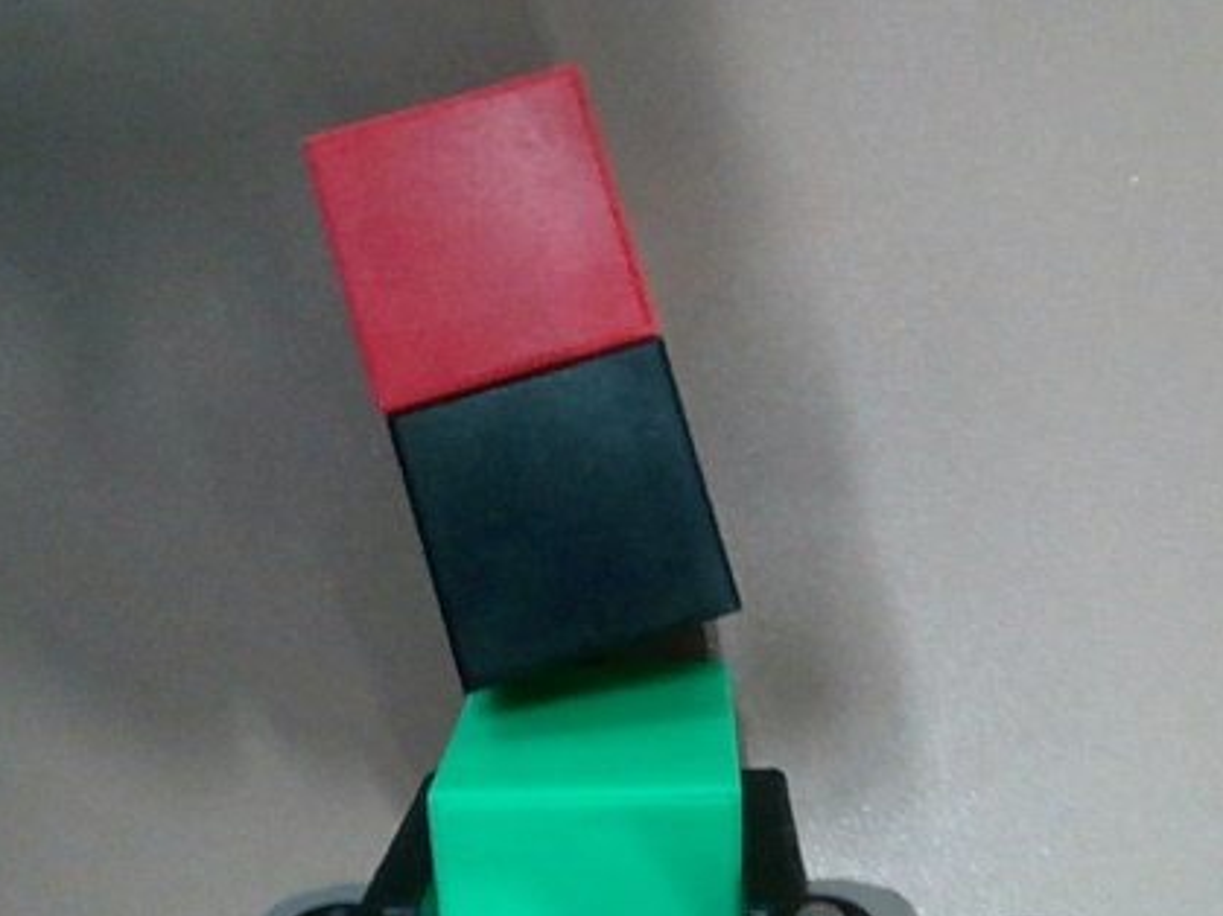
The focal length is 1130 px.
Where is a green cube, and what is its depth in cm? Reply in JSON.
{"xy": [591, 897], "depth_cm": 11.6}
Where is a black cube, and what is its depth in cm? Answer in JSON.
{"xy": [561, 517], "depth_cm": 12.7}
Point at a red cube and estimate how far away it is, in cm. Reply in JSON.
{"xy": [474, 278], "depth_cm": 12.9}
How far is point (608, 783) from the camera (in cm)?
11.8
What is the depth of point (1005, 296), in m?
0.17
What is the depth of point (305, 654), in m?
0.16
